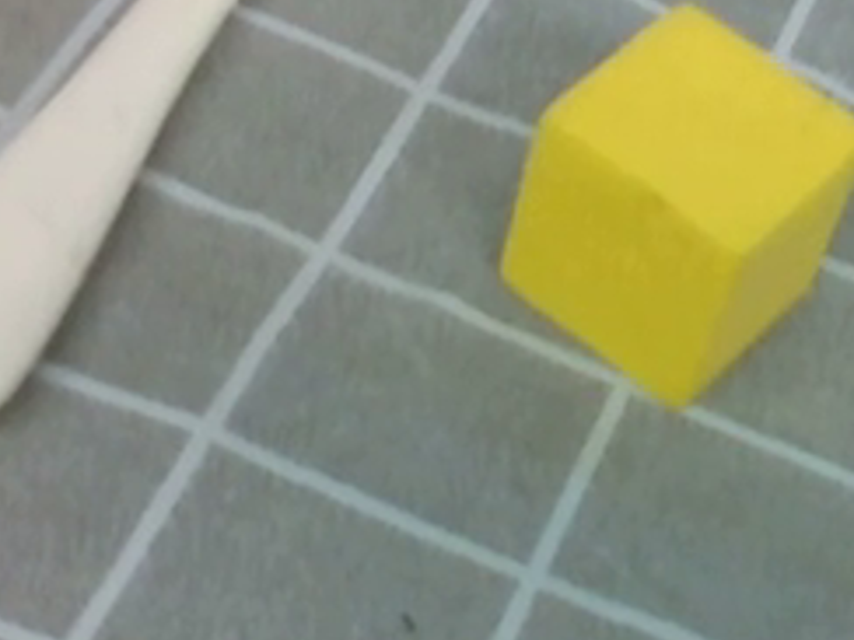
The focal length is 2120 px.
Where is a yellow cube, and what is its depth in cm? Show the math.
Location: (691, 180)
Opposite edges: (577, 338), (777, 64)
Span in the image = √((777 − 577)² + (338 − 64)²) = 339 px
Physical span ≈ 4.9 cm
Distance from the camera = focal length × physical span / span in the image = 2120 × 4.9 / 339 = 30.6 cm
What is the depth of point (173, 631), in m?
0.273
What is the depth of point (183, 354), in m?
0.297
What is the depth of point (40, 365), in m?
0.290
